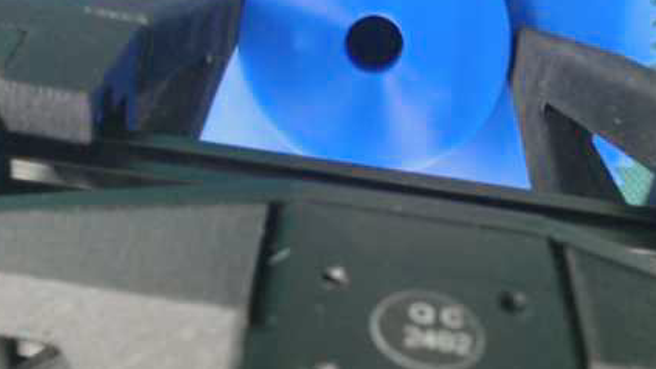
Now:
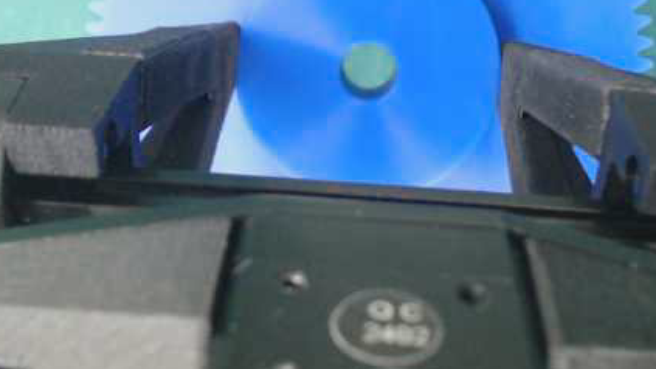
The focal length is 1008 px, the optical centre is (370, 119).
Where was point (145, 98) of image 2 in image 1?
on the gripper
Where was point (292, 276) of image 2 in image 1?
moved
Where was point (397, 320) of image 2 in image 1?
moved
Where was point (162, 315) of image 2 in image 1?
moved
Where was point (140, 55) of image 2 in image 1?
moved
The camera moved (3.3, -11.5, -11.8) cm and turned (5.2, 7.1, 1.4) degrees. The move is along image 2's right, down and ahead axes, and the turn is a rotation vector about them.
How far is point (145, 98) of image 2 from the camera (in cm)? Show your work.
Same point in image 1: it moves with the camera, so can't triangulate
Depth by eye ≈ 13.6 cm
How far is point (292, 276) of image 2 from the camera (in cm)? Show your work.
Same point in image 1: it moved, so can't triangulate
Depth by eye ≈ 8.9 cm
